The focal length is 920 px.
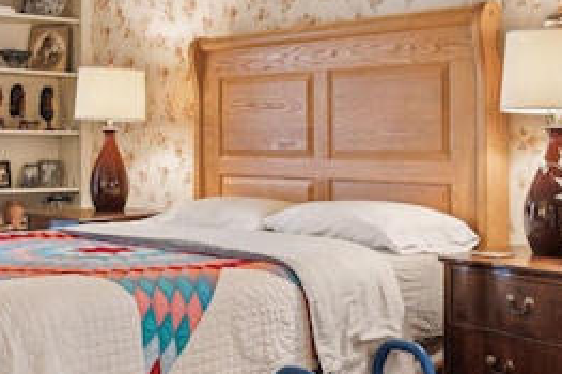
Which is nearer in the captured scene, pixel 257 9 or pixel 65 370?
pixel 65 370

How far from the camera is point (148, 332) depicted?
2392mm

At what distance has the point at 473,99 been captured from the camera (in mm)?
3553

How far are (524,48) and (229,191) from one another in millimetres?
1906

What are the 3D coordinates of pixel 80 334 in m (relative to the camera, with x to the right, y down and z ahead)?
(-0.49, 0.36, 2.23)

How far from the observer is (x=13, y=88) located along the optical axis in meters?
5.37

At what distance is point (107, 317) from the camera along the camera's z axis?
2.30 meters

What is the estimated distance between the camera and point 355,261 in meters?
3.02

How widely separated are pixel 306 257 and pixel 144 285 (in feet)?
2.14

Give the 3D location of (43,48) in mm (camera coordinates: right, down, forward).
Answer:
(-1423, -833, 5399)

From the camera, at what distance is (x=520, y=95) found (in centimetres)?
304

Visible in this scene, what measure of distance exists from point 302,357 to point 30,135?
10.7 ft

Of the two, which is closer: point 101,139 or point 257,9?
point 257,9

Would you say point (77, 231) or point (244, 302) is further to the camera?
point (77, 231)

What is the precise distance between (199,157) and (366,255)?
1771mm

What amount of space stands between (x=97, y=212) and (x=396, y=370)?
91.2 inches

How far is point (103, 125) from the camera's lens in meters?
5.44

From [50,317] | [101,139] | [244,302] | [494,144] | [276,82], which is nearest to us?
[50,317]

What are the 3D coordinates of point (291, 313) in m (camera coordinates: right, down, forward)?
(0.03, 0.38, 2.78)

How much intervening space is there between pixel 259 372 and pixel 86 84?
2.54 m

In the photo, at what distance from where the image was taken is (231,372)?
2.59 m

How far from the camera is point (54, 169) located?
556 cm

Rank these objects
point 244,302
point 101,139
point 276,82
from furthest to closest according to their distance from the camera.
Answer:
point 101,139
point 276,82
point 244,302
